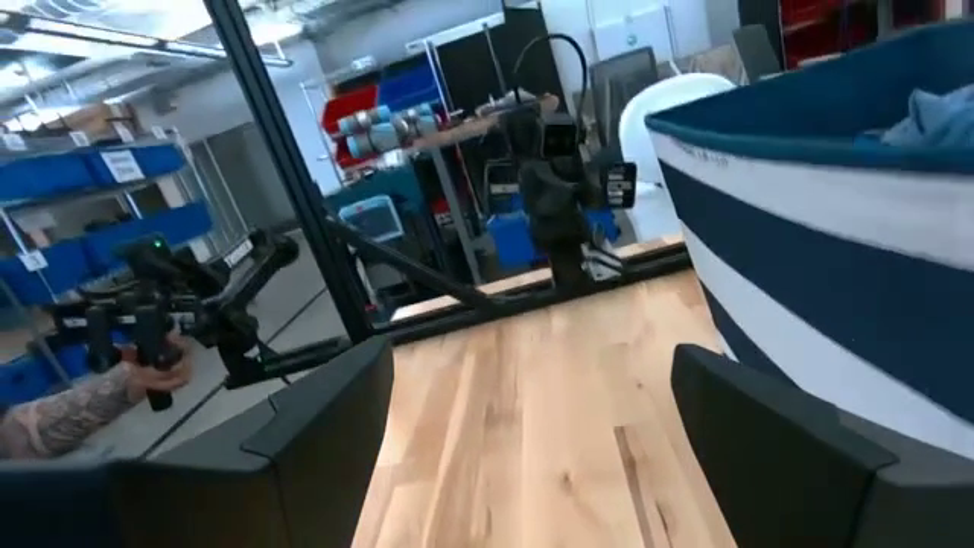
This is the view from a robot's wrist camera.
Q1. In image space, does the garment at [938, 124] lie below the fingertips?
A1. no

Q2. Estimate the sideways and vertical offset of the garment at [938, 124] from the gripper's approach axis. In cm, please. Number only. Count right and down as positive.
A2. (+27.3, -3.8)

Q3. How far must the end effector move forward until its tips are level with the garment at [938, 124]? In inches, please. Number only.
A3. 9.0

